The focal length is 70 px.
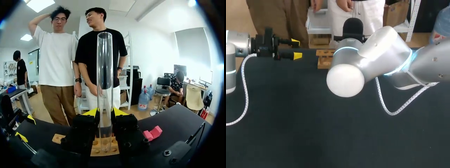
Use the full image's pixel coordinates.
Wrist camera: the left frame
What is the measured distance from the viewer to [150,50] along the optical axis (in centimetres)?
182.7

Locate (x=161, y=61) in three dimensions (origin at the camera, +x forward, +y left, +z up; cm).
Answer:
(189.5, -178.8, 65.4)

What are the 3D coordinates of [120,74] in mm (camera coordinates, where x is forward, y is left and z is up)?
(1624, -280, 153)

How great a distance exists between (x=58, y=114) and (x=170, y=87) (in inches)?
81.08

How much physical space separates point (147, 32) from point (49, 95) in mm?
2700

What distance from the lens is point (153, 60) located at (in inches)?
74.94

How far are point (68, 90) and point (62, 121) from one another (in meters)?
0.40

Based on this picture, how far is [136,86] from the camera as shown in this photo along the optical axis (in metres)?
1.69

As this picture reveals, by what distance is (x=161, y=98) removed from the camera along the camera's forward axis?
1.19m

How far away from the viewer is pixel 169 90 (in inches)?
44.77

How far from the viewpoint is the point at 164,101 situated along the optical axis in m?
1.32

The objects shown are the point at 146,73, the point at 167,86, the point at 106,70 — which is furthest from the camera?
the point at 146,73

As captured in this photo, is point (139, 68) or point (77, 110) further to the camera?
point (139, 68)

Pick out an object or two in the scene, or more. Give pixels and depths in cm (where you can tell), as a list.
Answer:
- wooden rack [95, 147]
- pink block [152, 133]: 21.2 cm
- test tube [104, 77]: 9.1 cm

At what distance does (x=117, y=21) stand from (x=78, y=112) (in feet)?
8.78

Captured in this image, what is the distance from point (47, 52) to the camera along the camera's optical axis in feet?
1.55

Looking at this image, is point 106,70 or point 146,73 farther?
point 146,73

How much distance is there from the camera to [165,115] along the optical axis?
0.31m
